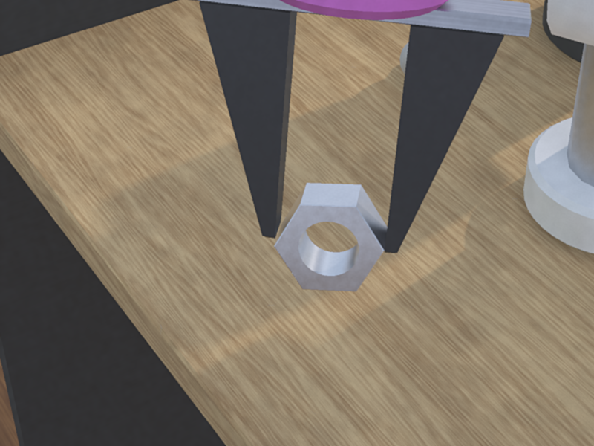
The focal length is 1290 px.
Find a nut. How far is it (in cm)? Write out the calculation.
Position in the image: (324, 263)
Edge pixels: (277, 234), (385, 239)
Apparent size = √((385 − 277)² + (239 − 234)²) = 108 px
Physical size ≈ 3.6 cm
Depth = focal length × physical size ÷ apparent size = 1290 × 3.6 ÷ 108 = 43.0 cm
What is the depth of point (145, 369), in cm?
130.4
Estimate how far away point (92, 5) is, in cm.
102.9
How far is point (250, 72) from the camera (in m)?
0.404
